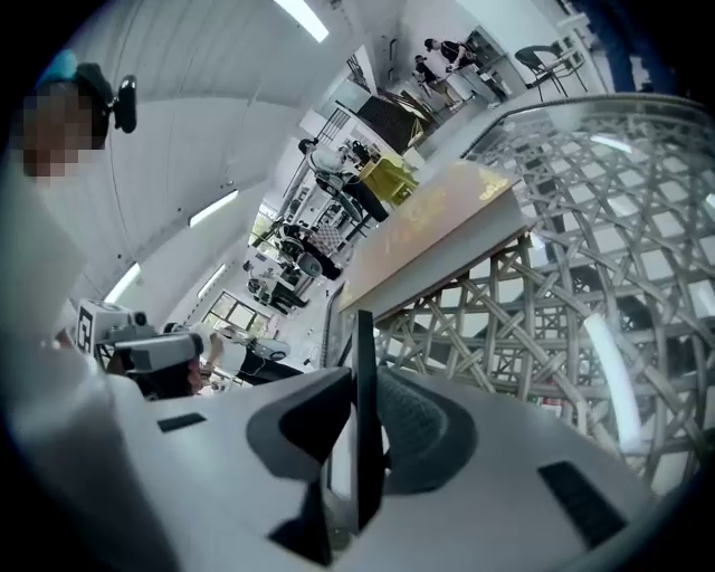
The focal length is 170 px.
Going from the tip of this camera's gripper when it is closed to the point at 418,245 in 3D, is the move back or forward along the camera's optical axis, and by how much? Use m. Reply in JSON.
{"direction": "forward", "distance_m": 0.033}

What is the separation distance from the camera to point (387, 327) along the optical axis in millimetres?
200

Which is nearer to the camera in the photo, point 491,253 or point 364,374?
point 364,374

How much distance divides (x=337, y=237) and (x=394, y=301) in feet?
10.783

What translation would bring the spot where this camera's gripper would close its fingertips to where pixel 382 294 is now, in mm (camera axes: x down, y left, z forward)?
(-42, -26, 63)

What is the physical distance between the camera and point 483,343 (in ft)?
0.348

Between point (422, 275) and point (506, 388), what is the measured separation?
0.108m

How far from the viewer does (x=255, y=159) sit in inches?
103.24

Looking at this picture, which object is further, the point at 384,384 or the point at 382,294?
the point at 382,294

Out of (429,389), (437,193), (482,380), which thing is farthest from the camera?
(437,193)

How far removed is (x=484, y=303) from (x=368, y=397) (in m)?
0.115

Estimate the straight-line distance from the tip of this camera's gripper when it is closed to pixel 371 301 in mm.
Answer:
81

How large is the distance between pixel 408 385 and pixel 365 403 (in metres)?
0.037

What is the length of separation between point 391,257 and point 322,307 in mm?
2690

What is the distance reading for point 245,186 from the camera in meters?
2.976

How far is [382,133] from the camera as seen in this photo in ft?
11.153

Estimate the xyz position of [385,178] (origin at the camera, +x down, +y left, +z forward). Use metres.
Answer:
(-1.423, -0.299, 2.055)

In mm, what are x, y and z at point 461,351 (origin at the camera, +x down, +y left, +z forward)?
(54, -77, 116)

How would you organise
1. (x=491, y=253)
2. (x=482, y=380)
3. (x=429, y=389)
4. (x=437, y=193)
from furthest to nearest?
(x=437, y=193) → (x=491, y=253) → (x=482, y=380) → (x=429, y=389)

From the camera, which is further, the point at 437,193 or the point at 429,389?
the point at 437,193

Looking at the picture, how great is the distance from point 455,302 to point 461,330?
30 mm

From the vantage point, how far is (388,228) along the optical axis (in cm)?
21.8

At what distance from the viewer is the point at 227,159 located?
195.7 centimetres

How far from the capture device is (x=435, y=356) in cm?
13.2

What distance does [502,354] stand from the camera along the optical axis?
91 millimetres

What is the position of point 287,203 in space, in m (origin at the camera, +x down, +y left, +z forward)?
(-1.907, 1.833, 3.626)

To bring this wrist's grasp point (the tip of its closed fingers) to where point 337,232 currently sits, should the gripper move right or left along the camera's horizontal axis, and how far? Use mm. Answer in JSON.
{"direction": "left", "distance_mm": 518}
